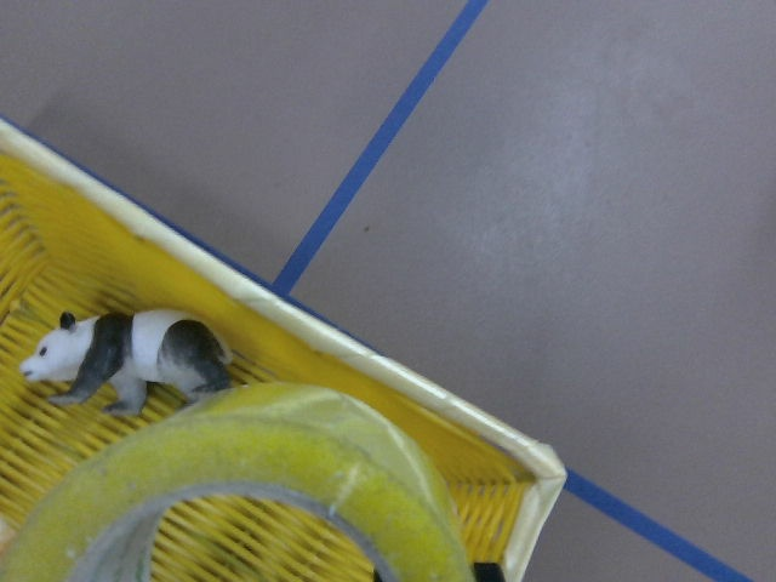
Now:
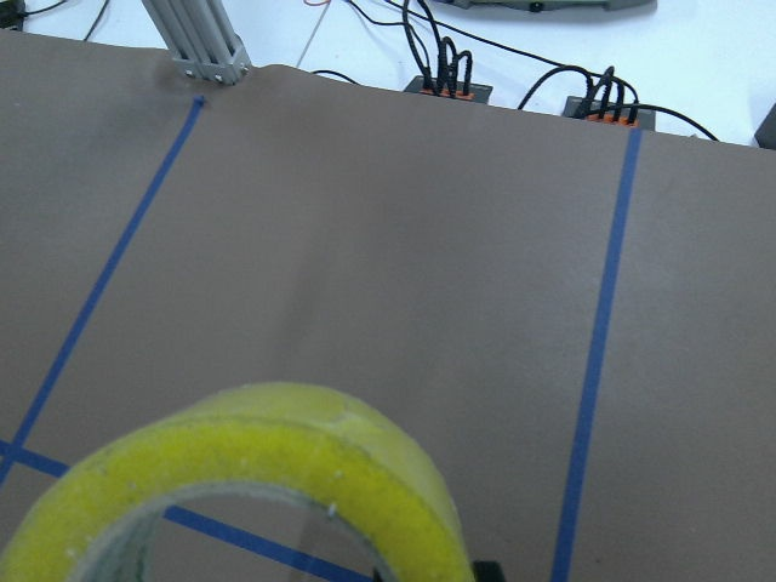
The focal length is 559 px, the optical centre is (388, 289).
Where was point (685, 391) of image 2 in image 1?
[534, 100]
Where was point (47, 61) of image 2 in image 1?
out of view
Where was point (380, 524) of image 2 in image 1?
moved
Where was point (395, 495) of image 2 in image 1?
moved
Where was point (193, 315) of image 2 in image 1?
out of view
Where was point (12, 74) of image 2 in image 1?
out of view
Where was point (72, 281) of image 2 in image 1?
out of view
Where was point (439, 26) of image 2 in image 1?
out of view
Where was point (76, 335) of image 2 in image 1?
out of view
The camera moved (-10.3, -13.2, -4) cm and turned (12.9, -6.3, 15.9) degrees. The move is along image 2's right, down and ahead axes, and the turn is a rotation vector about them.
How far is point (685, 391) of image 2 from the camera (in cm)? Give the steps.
Same point in image 1: (534, 100)
Lens distortion: small
Corrected for the turn = (534, 100) rotated by (-12.9, 6.3, -15.9) degrees = (551, 188)
Parallax in y = 188 − 391 = -203 px
Pixels from centre = 188 − 289 = -101 px
Depth = (focal length × move down − pixels from centre × move ahead) / parallax = (559 × (-13.2) − (-101) × (-4)) / (-203) = (-7378.8 − 404) / (-203) = -7782.8 / (-203) = 38.3 cm
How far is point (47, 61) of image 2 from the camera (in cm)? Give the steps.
Same point in image 1: out of view, so can't triangulate
Depth ≈ 60.4 cm
